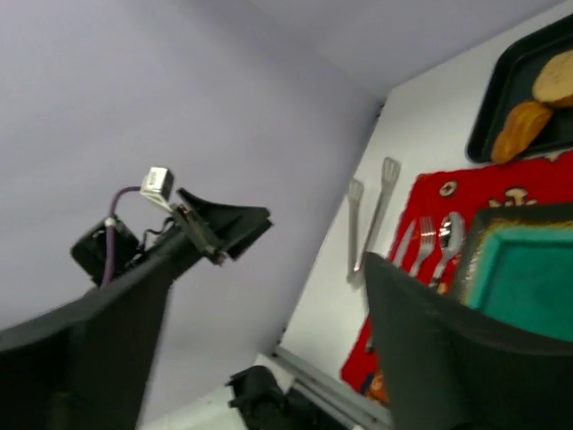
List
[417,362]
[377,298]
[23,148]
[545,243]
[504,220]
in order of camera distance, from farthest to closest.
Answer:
[23,148], [504,220], [545,243], [377,298], [417,362]

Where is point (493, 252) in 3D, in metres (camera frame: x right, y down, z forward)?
(0.256, 0.047, 0.499)

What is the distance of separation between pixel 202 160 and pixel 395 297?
0.83m

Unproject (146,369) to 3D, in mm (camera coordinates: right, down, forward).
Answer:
(-43, 48, 123)

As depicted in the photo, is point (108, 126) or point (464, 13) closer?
point (464, 13)

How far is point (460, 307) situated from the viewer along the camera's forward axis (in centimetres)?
9.5

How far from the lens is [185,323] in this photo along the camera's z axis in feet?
2.82

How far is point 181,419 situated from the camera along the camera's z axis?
1.958 ft

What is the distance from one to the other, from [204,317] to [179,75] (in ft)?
1.76

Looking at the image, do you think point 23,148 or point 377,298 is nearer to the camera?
point 377,298

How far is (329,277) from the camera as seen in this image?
2.752 ft

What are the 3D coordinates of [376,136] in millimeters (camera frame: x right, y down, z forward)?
(219, -191, 980)

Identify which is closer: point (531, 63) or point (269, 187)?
point (531, 63)

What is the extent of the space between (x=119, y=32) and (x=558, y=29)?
0.81 meters

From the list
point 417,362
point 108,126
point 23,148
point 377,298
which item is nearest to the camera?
point 417,362

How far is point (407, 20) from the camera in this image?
824mm

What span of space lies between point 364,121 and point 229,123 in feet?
1.23

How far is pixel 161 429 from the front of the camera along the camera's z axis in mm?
590

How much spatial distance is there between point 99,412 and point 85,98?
2.778ft

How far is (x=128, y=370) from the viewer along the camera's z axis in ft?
0.35

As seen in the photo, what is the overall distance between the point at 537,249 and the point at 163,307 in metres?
0.45

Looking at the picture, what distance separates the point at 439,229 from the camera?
602 mm

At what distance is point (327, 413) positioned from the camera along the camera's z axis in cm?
62.8
